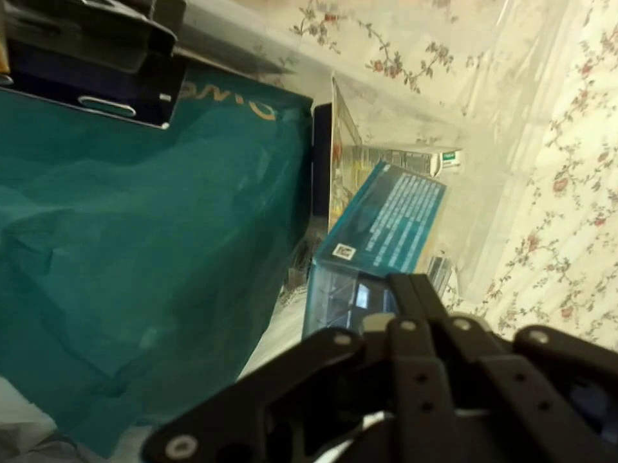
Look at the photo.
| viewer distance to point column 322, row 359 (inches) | 4.3 |
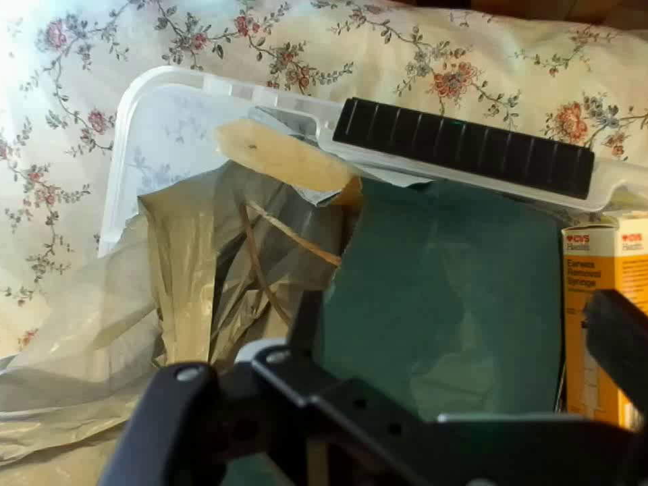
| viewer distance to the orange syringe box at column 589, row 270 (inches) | 12.0 |
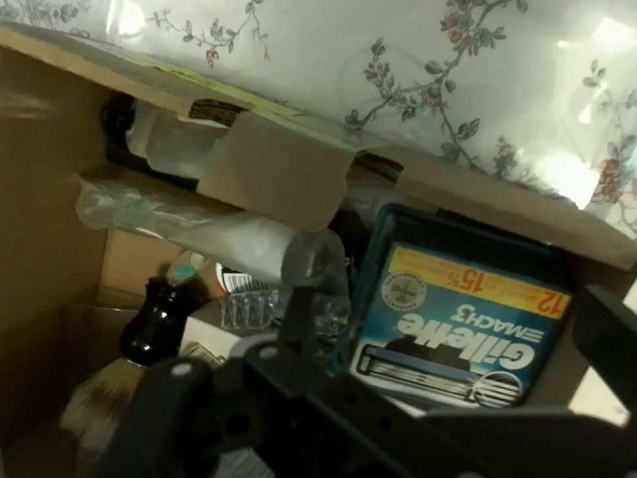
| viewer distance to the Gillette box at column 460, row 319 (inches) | 8.8 |
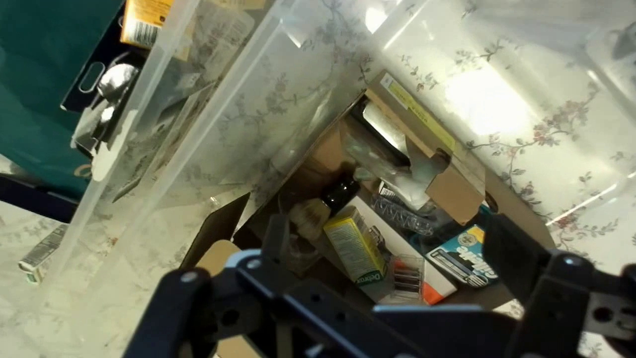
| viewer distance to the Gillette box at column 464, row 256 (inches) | 16.8 |
